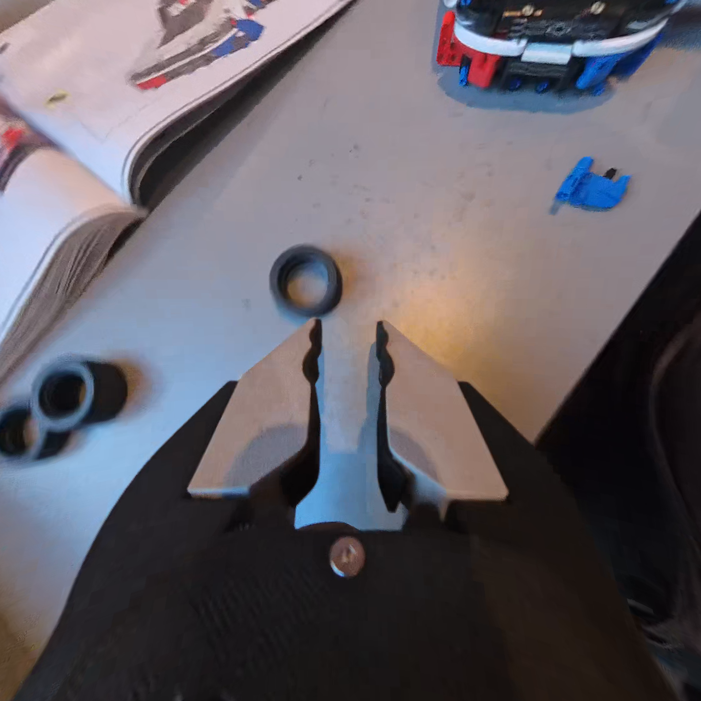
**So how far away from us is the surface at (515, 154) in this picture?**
About 184 millimetres.

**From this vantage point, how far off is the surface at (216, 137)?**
About 211 millimetres.

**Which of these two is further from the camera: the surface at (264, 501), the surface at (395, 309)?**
The surface at (395, 309).

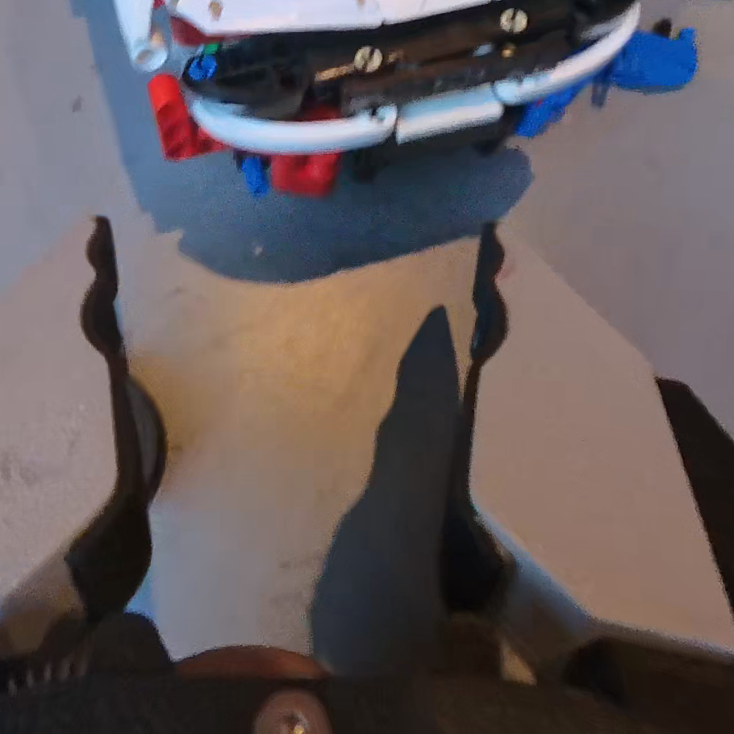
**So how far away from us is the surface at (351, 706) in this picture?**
About 56 millimetres.

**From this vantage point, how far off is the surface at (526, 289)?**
About 109 millimetres.

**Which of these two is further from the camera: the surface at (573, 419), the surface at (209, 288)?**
The surface at (209, 288).

